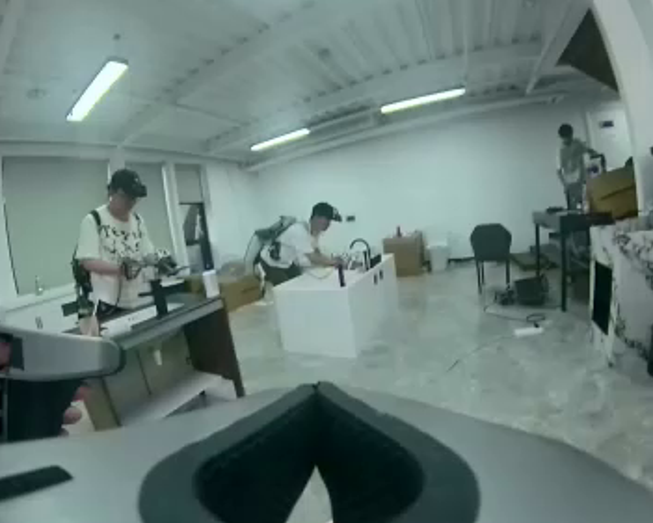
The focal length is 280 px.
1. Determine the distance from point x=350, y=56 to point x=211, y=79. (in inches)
61.0 inches
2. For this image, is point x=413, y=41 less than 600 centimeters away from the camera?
Yes
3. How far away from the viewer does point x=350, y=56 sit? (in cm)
272.5 centimeters
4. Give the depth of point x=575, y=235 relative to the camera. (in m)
2.267 meters
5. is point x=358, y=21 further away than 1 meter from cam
Yes
